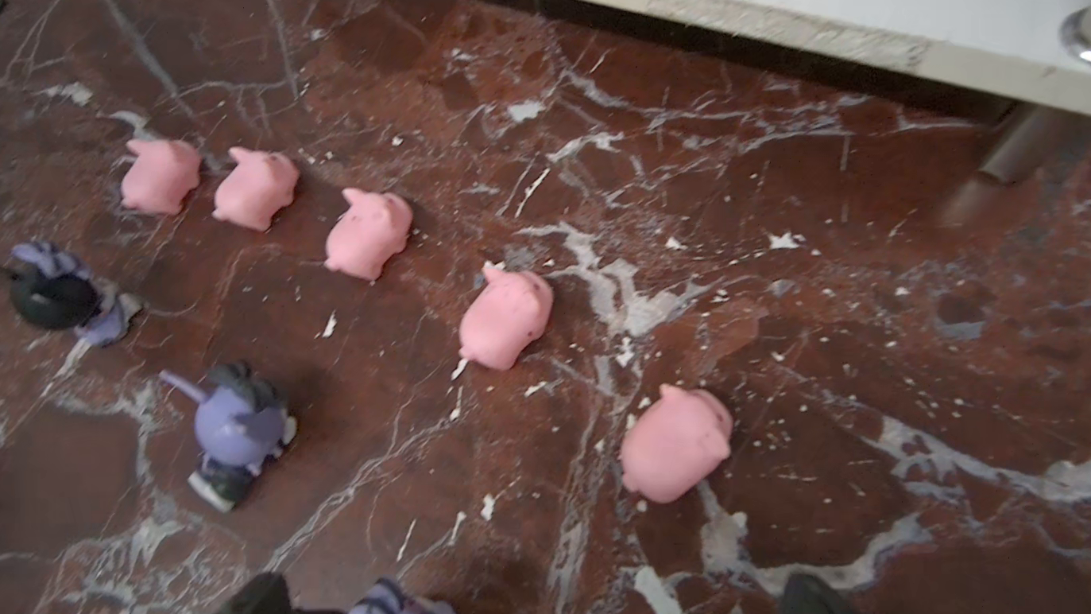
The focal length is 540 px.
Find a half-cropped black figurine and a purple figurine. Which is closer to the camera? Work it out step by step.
Half-cropped black figurine: pixel (58, 293), depth ~ 25.5 cm
Purple figurine: pixel (243, 421), depth ~ 21.5 cm
Compare the depths: 21.5 < 25.5
Closer: purple figurine
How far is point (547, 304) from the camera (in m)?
0.24
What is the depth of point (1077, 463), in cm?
19.7
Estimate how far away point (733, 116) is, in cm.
29.0
